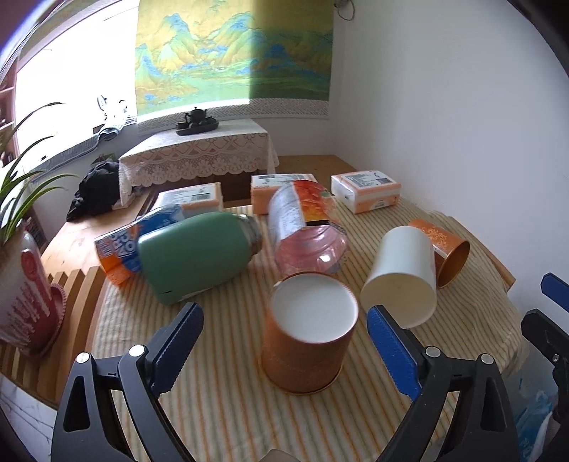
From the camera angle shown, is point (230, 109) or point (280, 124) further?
point (280, 124)

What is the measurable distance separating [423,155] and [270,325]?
45.41 inches

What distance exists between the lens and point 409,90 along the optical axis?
2.671 ft

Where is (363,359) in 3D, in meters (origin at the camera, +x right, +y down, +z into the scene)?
(0.072, 0.108, 0.172)

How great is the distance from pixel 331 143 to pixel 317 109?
1.081ft

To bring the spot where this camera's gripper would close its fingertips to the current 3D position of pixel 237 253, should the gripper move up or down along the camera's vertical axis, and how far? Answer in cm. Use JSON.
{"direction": "up", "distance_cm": 2.3}

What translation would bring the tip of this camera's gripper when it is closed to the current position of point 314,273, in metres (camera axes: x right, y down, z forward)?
(0.019, -0.014, 0.012)

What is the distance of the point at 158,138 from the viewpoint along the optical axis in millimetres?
984

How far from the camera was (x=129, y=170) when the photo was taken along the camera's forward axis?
0.791 meters

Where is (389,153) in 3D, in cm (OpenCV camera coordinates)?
(62.4, -53.4, 113.5)

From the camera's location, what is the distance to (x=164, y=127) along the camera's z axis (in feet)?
4.081

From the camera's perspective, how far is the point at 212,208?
30.5 cm

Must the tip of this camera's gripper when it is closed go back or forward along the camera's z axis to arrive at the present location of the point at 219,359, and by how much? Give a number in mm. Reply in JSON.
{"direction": "forward", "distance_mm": 38}

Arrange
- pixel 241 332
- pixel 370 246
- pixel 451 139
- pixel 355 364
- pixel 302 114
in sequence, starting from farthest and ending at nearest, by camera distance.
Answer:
1. pixel 302 114
2. pixel 451 139
3. pixel 370 246
4. pixel 241 332
5. pixel 355 364

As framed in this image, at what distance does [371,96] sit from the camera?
1.125m

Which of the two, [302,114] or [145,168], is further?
[302,114]

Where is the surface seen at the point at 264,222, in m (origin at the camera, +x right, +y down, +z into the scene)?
(-0.034, -0.031, 0.344)

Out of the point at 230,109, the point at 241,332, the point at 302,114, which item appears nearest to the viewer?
the point at 241,332

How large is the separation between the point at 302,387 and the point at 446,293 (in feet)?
0.742

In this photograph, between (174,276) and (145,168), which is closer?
(174,276)

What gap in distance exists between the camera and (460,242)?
0.200 metres

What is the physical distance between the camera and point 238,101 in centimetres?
131.9

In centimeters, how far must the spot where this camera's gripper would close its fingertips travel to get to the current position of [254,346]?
8.4

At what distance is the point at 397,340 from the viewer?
0.251ft

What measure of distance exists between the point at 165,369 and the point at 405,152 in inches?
51.03

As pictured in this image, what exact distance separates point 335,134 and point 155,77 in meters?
1.519

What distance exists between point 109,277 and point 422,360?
28.6 cm
